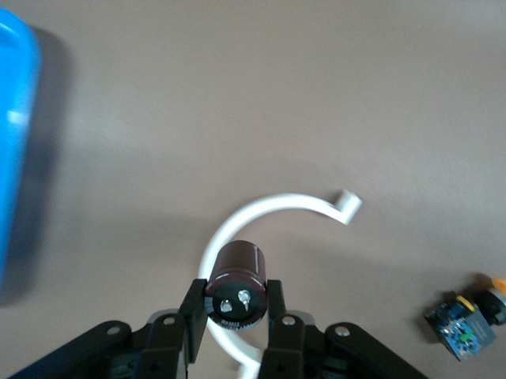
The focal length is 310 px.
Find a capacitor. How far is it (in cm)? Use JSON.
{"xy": [236, 290], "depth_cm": 14.6}
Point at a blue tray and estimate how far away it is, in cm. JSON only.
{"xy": [20, 54], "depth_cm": 24.8}
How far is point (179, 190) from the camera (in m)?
0.285
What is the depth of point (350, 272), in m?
0.290
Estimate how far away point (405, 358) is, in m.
0.296
